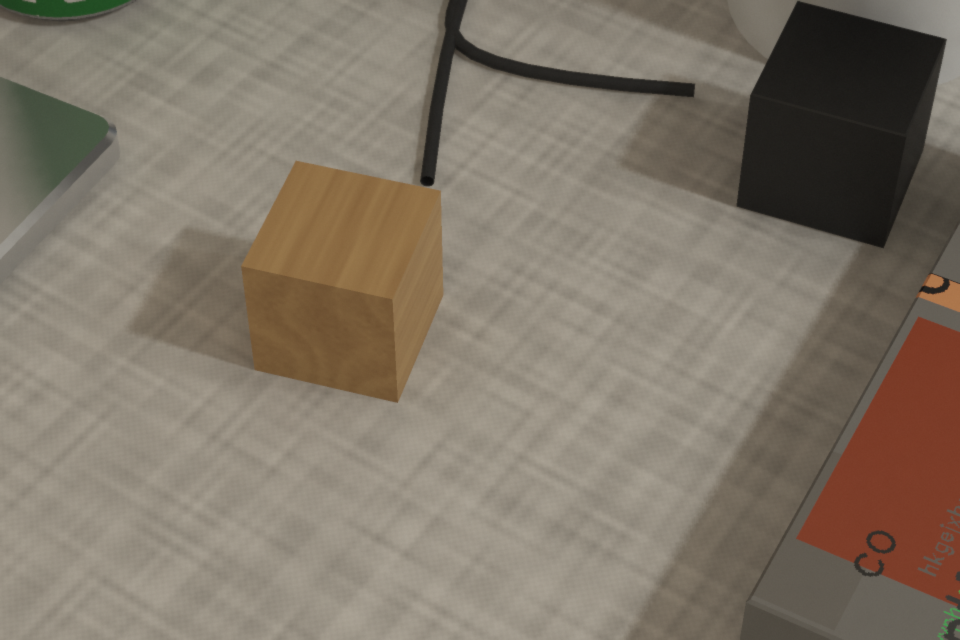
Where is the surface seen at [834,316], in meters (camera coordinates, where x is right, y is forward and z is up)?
(0.097, 0.567, 0.001)

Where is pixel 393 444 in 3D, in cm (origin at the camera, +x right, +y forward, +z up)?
(-2.3, 53.8, -3.2)

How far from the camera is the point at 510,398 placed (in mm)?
548

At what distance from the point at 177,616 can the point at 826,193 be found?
216 mm

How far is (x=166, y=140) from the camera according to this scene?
61.6 centimetres

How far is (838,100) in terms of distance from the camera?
1.841 feet

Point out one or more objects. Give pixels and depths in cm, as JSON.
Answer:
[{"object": "block", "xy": [839, 122], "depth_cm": 55.8}]

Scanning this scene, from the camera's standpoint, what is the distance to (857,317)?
1.860ft

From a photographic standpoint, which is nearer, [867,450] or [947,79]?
[867,450]

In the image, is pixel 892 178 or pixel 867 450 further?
pixel 892 178

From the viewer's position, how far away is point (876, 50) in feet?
1.887

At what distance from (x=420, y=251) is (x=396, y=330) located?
0.022 meters

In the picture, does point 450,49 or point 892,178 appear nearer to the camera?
point 892,178

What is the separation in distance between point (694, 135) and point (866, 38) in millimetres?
63

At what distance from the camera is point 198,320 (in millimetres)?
567

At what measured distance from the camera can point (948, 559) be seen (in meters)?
0.470

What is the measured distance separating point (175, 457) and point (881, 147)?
20.6 cm

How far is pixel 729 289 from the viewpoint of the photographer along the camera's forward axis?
57.4cm
